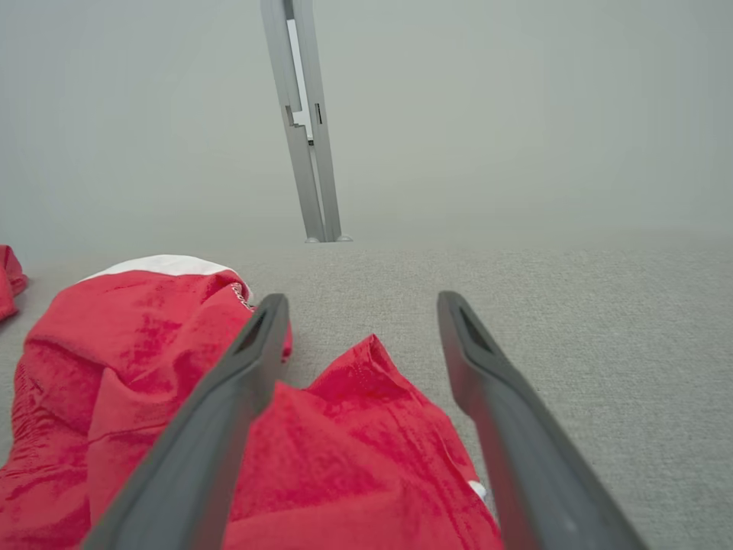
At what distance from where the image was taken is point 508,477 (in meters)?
0.065

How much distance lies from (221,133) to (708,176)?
875 millimetres

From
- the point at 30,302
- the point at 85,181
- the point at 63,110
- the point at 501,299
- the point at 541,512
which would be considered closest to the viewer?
the point at 541,512

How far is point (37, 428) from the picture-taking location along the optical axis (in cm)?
21.7

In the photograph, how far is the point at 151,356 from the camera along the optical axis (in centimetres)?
23.0

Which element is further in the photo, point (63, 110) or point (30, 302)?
point (63, 110)

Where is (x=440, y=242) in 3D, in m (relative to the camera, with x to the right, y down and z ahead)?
(0.084, -0.037, 0.437)

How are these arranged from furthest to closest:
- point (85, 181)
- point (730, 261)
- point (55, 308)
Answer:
1. point (85, 181)
2. point (730, 261)
3. point (55, 308)

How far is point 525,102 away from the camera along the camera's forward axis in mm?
632

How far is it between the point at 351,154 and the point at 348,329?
479 millimetres

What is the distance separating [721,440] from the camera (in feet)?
0.678

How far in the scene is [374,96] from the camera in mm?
649

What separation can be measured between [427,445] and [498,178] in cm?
60.1

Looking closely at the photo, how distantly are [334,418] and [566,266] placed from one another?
0.898ft

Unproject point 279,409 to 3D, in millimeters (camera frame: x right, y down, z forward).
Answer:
(-49, 75, 209)

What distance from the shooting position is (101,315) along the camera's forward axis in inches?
9.84

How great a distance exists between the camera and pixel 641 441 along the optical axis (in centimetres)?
21.1

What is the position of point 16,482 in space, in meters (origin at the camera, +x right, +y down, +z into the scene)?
(-0.192, 0.114, 0.190)

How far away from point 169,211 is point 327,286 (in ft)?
1.967

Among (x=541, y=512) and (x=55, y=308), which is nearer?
(x=541, y=512)

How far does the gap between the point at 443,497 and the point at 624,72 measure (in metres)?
0.698

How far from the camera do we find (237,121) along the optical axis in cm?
69.0

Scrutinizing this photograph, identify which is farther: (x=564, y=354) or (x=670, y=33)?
(x=670, y=33)
